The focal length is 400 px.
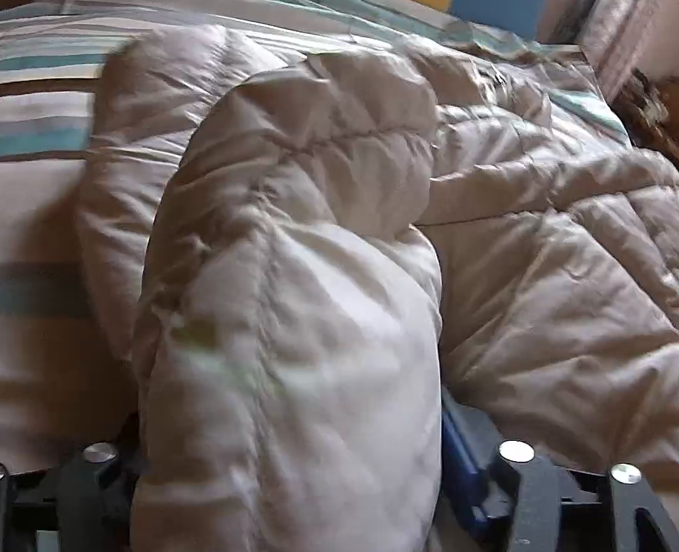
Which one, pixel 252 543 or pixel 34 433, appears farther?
pixel 34 433

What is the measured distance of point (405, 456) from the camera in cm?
8.4

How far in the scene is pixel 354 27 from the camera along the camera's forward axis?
0.558 m

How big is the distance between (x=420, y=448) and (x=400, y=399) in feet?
0.044

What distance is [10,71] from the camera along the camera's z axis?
20.0 centimetres

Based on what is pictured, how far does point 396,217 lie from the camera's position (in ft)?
0.385

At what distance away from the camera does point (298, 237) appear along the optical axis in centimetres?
9.5

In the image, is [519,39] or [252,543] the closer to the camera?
[252,543]

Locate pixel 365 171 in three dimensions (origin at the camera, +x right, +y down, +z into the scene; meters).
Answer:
(0.008, -0.030, 0.114)

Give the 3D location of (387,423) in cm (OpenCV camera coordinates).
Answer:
(1.1, 3.2, 8.4)

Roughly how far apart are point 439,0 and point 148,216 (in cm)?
112.5

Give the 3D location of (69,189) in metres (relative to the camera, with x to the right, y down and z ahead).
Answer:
(-0.127, -0.041, 0.157)

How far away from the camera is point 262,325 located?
0.260ft

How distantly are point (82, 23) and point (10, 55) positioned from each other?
8.5cm

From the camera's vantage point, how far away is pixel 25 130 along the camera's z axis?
0.171 m

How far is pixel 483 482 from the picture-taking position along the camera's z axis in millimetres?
74

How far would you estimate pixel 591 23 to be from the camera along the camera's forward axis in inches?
45.69

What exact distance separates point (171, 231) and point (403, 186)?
0.222ft

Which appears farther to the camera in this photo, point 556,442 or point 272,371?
point 556,442

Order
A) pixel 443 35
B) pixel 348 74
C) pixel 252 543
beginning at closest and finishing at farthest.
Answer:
pixel 252 543
pixel 348 74
pixel 443 35

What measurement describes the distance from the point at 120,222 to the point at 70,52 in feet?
0.827

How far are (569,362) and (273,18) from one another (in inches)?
22.14

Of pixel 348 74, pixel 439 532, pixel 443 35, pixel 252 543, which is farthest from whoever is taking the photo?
pixel 443 35
